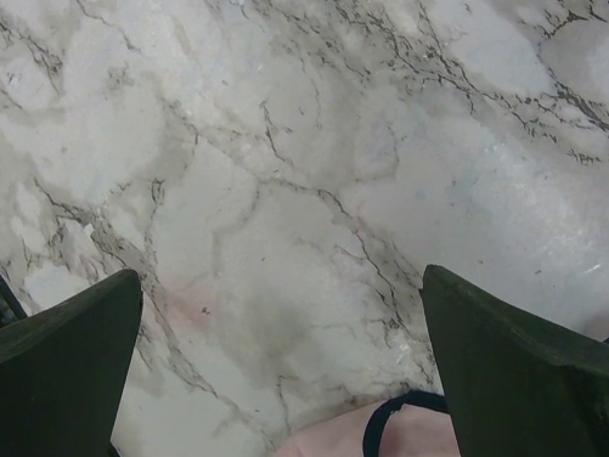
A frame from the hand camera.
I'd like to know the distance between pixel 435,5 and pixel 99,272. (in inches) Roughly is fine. I get 9 inches.
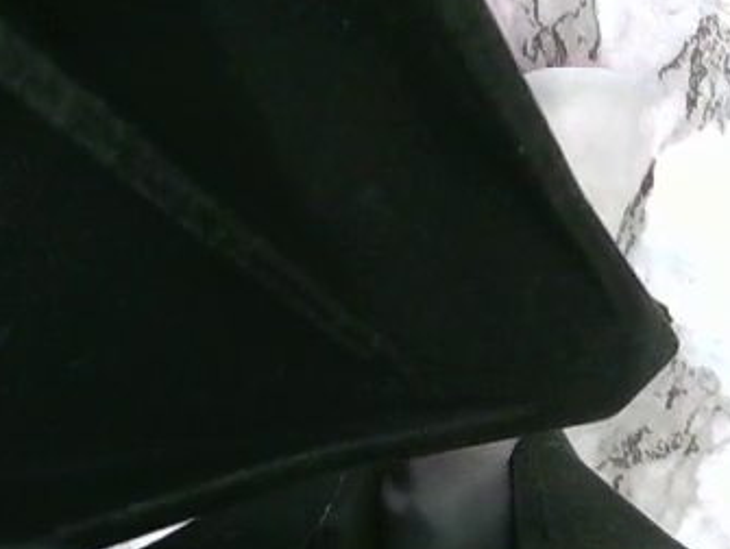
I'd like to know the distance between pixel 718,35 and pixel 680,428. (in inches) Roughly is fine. I get 3 inches.
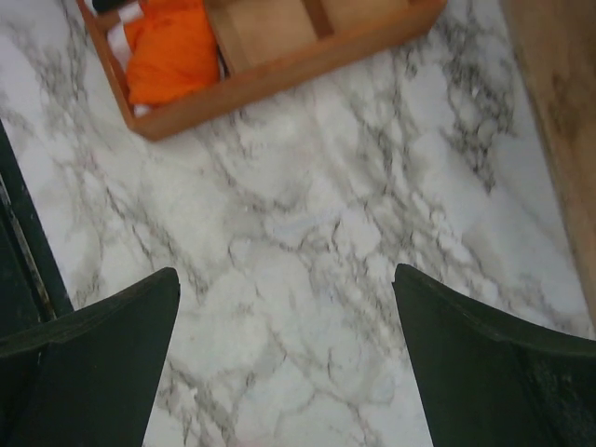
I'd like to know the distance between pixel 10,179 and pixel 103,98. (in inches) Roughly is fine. I get 4 inches.
